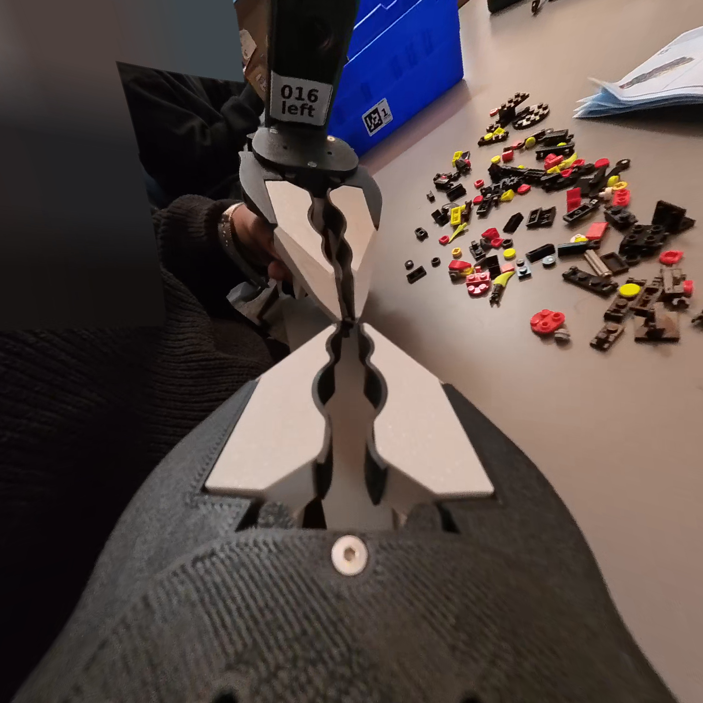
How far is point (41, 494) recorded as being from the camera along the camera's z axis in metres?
0.13

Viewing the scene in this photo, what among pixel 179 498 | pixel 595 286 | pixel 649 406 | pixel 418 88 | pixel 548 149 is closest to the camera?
pixel 179 498

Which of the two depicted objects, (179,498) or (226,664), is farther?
(179,498)

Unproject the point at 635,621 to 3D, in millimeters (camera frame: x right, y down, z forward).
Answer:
(104, 99, 108)

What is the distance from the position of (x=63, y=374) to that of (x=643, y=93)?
42.4 cm

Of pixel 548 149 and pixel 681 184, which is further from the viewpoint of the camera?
pixel 548 149

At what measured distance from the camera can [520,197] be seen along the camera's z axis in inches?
9.76

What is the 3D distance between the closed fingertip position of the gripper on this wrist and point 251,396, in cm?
7.6

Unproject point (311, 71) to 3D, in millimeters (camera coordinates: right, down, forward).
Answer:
(-24, -170, 179)

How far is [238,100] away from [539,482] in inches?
43.96

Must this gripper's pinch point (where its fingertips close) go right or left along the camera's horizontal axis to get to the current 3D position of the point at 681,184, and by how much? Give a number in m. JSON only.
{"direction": "right", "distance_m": 0.206}

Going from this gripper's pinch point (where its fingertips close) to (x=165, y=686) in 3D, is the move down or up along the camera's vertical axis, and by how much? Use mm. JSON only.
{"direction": "down", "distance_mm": 57}

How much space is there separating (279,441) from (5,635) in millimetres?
154

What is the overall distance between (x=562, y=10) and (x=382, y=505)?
2.040 feet

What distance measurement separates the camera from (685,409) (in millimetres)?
131

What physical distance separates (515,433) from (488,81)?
461 millimetres

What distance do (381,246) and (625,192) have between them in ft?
0.62

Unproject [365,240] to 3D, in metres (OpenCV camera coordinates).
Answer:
(0.008, -0.064, 0.172)

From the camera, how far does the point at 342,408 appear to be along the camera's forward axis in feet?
0.74

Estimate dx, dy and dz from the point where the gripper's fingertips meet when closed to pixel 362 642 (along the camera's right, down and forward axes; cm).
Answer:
(0.1, 5.5, -11.2)

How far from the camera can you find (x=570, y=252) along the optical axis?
196 mm

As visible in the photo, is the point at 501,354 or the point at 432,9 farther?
the point at 432,9

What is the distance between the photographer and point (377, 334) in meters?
0.12

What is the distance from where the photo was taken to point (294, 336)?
314 mm

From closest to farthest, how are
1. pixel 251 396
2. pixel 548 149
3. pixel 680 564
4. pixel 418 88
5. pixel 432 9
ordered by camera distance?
pixel 251 396 → pixel 680 564 → pixel 548 149 → pixel 432 9 → pixel 418 88

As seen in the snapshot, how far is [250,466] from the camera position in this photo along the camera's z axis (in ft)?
0.23

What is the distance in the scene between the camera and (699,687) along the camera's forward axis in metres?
0.10
